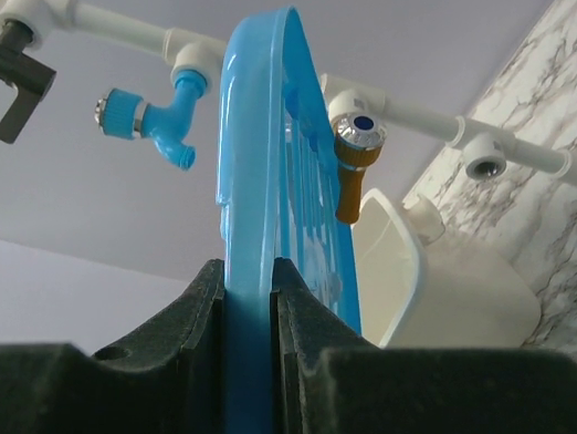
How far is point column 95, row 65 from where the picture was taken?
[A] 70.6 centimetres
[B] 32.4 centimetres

[A] 70.6 centimetres

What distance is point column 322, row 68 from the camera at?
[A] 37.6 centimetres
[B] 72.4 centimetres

[B] 72.4 centimetres

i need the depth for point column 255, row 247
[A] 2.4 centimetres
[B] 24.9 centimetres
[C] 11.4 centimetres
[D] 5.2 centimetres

[C] 11.4 centimetres

